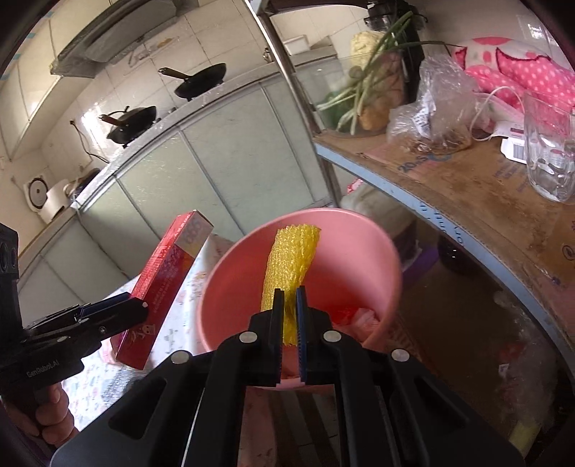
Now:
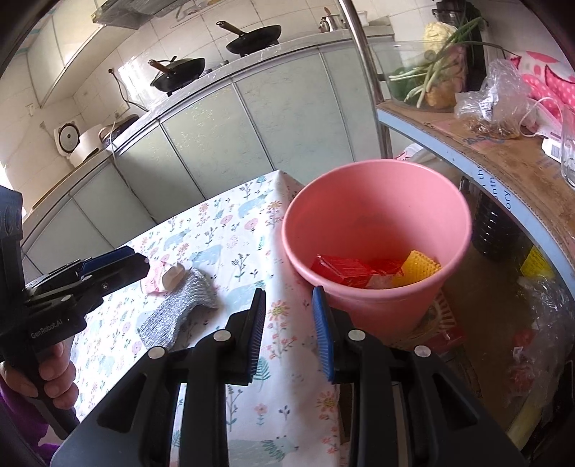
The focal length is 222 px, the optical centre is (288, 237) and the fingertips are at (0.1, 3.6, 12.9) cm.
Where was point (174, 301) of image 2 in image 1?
[123, 373]
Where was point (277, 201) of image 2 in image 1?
[202, 272]
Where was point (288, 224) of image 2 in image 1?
[206, 299]
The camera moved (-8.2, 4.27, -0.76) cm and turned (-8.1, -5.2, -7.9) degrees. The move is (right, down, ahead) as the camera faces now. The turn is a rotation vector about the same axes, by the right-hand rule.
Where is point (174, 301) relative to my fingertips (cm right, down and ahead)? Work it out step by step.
Match in image 1: (123, 373)
Lens distortion: too large to triangulate
Depth by eye ≈ 24.0 cm
Right of the camera ≈ -14.0 cm
Down from the camera ≈ 7.9 cm
From the fingertips = (right, down, depth) − fingertips = (-14.0, 7.9, 24.0) − (0.1, 3.6, 12.9) = (-14.1, 4.3, 11.1) cm
Would the fingertips close on that exact spot? no
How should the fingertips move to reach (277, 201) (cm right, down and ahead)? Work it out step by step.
Match in image 1: (202, 272)
Lens distortion: too large to triangulate
Depth by eye ≈ 31.8 cm
Right of the camera = (x − centre x) × depth / focal length = (277 − 288) × 31.8 / 222 = -1.6 cm
Down from the camera = (y − centre y) × depth / focal length = (201 − 237) × 31.8 / 222 = -5.2 cm
From the fingertips = (right, down, depth) − fingertips = (-1.6, -5.2, 31.8) − (0.1, 3.6, 12.9) = (-1.7, -8.8, 18.9) cm
Would the fingertips close on that exact spot? no
